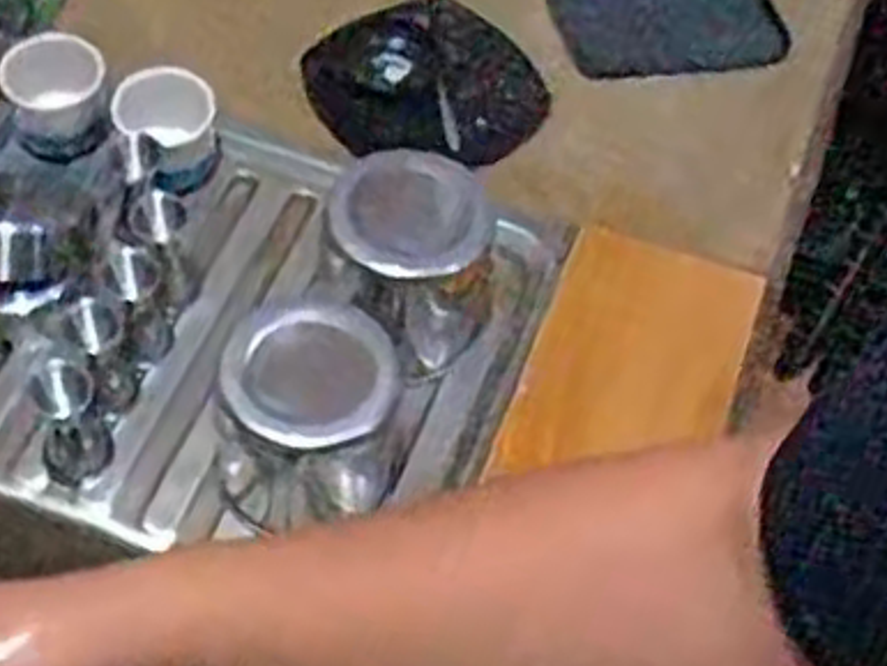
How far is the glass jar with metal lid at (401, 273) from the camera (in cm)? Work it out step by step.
Endpoints: (420, 151), (420, 378)
Physical size ≈ 13.6 cm
Size in the image = 378 - 151 = 227 px
Focal length ≈ 1320 px
Distance = focal length · physical size / size in the image = 1320 · 13.6 / 227 = 79.1 cm
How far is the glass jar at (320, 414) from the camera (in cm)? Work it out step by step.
Endpoints: (309, 296), (309, 522)
Physical size ≈ 12.4 cm
Size in the image = 522 - 296 = 226 px
Distance = focal length · physical size / size in the image = 1320 · 12.4 / 226 = 72.4 cm
